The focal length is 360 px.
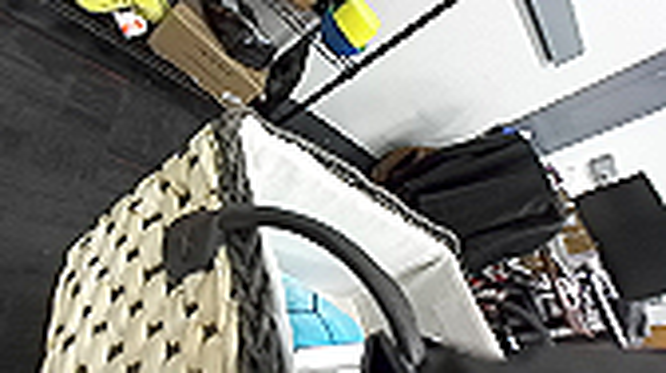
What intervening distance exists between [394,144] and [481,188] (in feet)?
2.36

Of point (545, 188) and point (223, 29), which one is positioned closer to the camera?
point (223, 29)

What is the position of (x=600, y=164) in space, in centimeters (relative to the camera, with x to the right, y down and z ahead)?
(187.0, -22.0, 243.3)

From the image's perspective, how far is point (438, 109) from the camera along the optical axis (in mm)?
1889

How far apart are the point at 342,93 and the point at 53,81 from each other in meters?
1.15

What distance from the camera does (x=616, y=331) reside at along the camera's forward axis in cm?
219.2

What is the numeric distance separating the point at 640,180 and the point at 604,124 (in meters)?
0.40

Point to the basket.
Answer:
(136, 291)

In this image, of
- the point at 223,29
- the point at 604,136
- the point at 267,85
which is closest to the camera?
the point at 223,29

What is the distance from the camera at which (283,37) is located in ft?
4.65

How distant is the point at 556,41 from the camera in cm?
150.8

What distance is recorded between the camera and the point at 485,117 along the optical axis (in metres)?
1.98

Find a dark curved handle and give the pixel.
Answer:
[327,248]

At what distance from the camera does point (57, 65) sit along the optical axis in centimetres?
100.2

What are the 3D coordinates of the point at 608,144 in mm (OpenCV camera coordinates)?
(1805, -335, 2281)

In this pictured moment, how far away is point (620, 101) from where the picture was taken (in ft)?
6.35

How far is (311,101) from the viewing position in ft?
4.00

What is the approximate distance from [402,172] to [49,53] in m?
1.50

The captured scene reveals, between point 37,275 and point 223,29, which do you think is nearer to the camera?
point 37,275
